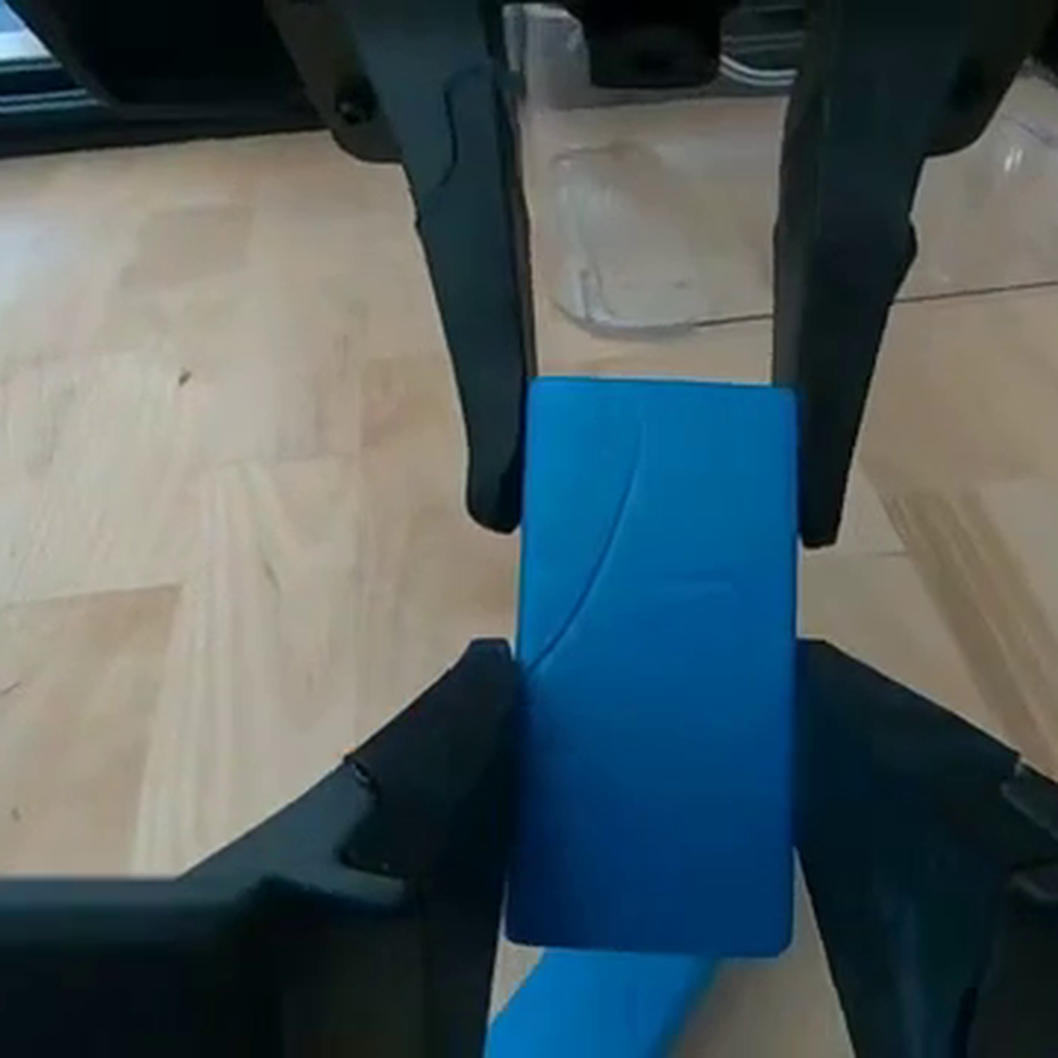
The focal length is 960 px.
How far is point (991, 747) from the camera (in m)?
0.078
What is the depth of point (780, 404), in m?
0.101
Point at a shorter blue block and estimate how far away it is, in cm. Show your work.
Position in the image: (656, 577)
Endpoints: (648, 951), (670, 384)
Size in pixels = sqrt((670 - 648)**2 + (951 - 384)**2) = 567 px
Real size ~ 5.8 cm
Distance = focal length * real size / size in pixels = 960 * 5.8 / 567 = 9.8 cm
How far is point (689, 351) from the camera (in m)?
0.312
